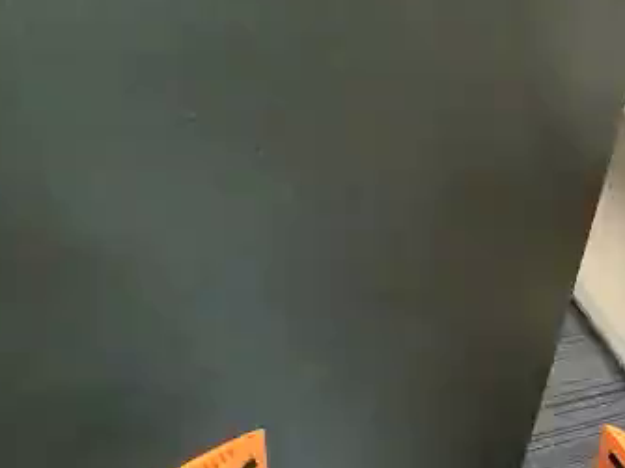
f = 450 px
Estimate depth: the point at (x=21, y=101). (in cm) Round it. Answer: 19 centimetres
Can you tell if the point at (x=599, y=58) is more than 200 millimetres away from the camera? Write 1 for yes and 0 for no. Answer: 1
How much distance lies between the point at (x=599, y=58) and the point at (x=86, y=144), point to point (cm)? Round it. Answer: 36 centimetres
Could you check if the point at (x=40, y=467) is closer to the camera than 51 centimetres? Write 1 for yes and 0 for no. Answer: 1
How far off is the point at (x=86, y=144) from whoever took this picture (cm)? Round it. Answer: 20 centimetres
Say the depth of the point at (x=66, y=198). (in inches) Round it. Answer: 8 inches
